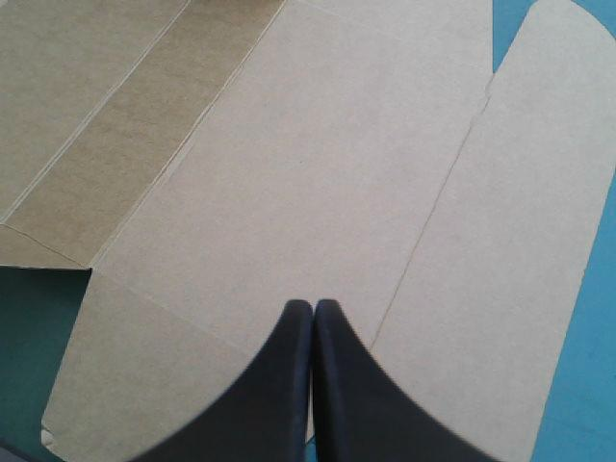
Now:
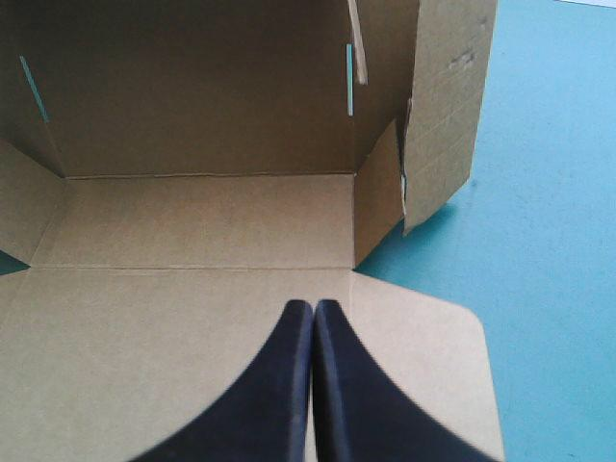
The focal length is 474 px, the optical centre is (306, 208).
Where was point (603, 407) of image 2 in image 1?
out of view
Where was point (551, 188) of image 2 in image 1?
out of view
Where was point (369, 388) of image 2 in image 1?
on the gripper
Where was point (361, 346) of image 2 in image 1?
on the gripper
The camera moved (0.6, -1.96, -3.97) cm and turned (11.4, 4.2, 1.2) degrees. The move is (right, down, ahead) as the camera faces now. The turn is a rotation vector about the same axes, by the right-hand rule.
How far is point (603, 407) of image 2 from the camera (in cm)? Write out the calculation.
Same point in image 1: out of view, so can't triangulate
Depth by eye ≈ 32.5 cm
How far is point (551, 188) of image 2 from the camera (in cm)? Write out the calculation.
Same point in image 1: out of view, so can't triangulate
Depth by eye ≈ 44.0 cm
